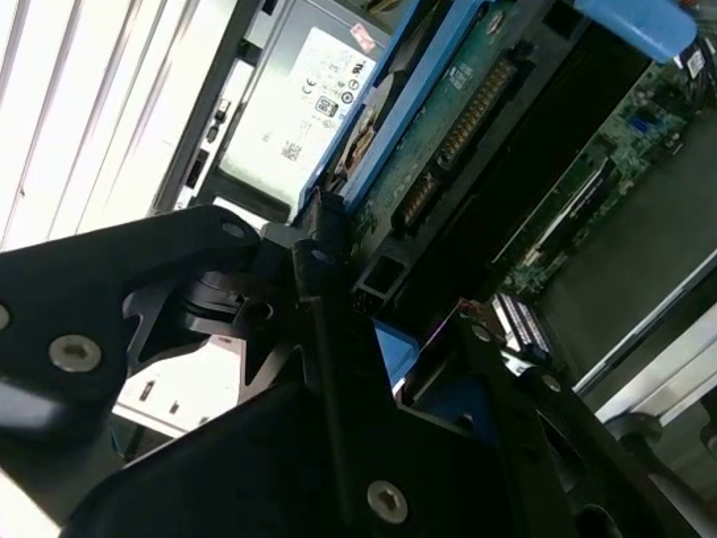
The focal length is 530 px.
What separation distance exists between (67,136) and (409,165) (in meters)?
0.46

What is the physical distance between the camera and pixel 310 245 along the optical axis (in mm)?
120

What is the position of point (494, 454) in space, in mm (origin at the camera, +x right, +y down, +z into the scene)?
(22, 30, 84)

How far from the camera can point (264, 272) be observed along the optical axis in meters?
0.12

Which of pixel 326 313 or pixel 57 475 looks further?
pixel 326 313

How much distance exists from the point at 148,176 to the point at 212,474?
0.48 metres

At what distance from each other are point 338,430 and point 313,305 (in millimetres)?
30

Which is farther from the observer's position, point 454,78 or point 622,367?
point 622,367

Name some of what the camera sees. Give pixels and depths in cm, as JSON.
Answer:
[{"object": "disk", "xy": [447, 132], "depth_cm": 11.2}]

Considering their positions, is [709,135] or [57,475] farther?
[709,135]

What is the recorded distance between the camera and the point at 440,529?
69mm

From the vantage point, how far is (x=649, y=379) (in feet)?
2.06

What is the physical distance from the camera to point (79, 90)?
454 millimetres

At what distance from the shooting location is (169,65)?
1.461ft

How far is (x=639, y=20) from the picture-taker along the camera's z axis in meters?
0.09

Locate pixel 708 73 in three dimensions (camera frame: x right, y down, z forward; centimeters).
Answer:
(25.2, -14.1, 38.4)

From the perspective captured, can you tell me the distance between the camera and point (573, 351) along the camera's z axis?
434 mm

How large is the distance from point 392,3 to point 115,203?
0.32m
